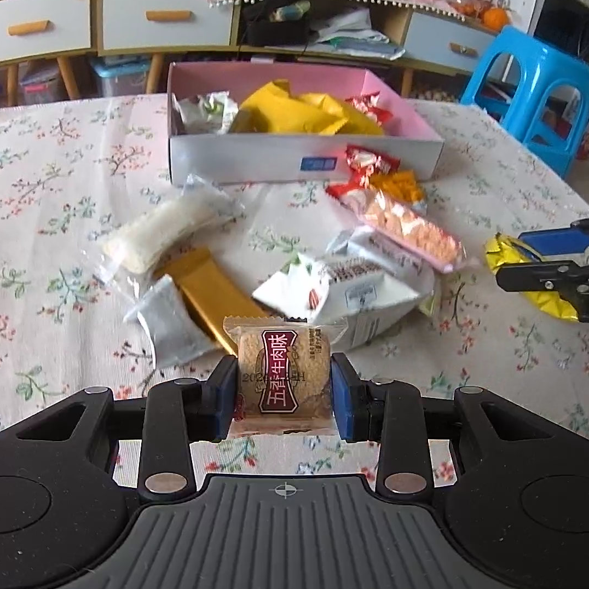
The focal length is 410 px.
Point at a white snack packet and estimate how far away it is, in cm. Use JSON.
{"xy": [327, 288], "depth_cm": 21.0}
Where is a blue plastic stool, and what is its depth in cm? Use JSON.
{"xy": [546, 68], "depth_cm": 89.8}
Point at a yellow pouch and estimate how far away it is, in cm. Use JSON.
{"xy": [503, 249], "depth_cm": 24.4}
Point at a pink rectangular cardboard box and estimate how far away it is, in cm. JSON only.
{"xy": [218, 157], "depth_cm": 31.9}
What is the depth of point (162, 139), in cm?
38.3
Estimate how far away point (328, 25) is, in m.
1.106
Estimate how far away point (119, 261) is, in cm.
24.4
